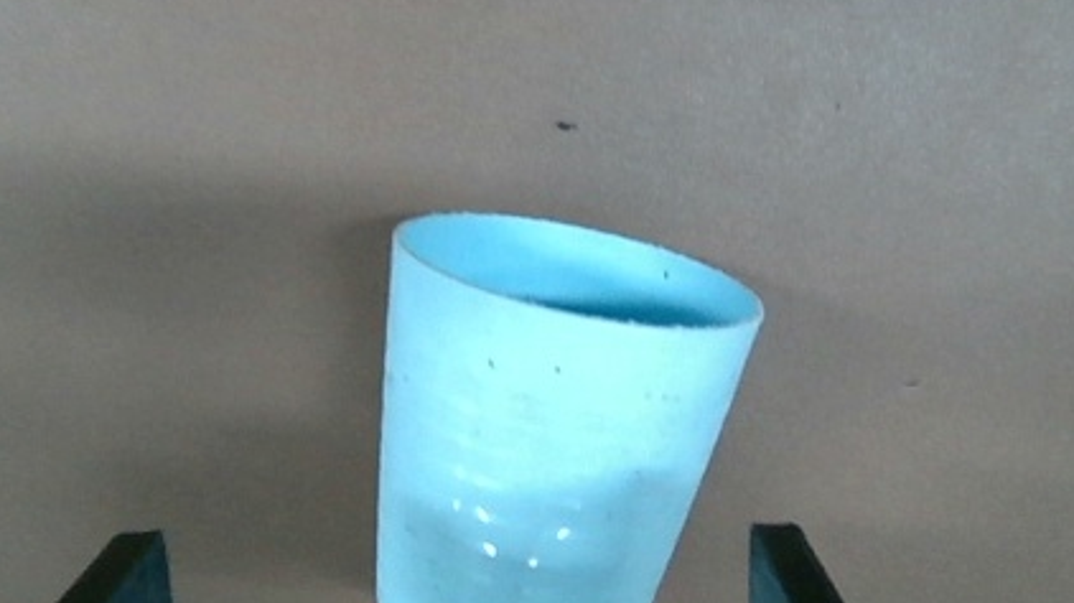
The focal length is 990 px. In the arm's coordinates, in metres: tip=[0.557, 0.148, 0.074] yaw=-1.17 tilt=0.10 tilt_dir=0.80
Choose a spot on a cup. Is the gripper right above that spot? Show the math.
Cup: pixel (558, 454)
Spot straight below the gripper: (467, 522)
Error right in the image ≈ 0.017 m
Error up in the image ≈ 0.014 m
Image right, in the arm's axes = (cos(yaw), sin(yaw)) = (cos(-1.17), sin(-1.17)) = (0.390, -0.921)
Image up, in the arm's axes = (-sin(yaw), cos(yaw)) = (0.921, 0.390)
Move = error right × image right + error up × image up = 0.017 × (0.390, -0.921) + 0.014 × (0.921, 0.390) = (0.020, -0.010) m
Goal = tip + move = (0.557, 0.148) + (0.020, -0.010) = (0.577, 0.138) m
Distance to move = √(0.020² + (-0.010)²) = 0.022 m
Lined up (within 0.02 m)? 0.022 ≥ 0.02, so no
